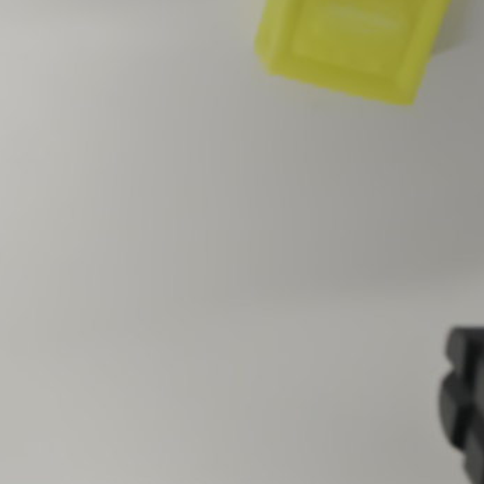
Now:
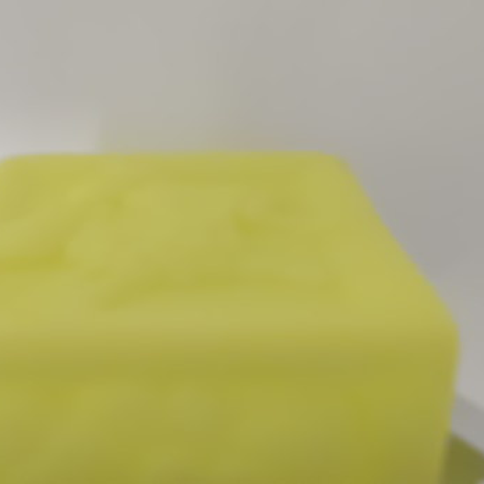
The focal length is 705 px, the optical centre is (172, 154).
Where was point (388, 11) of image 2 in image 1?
out of view
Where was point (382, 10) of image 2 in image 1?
out of view
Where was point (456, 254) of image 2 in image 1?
[451, 34]
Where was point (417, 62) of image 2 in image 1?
out of view
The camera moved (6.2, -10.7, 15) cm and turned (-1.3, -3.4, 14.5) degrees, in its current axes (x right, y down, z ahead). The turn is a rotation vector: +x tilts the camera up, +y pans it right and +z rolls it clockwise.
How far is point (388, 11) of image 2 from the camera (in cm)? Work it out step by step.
In image 1: out of view, so can't triangulate
Depth ~ 12.6 cm
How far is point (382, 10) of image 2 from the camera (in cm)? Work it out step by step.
In image 1: out of view, so can't triangulate
Depth ~ 12.6 cm
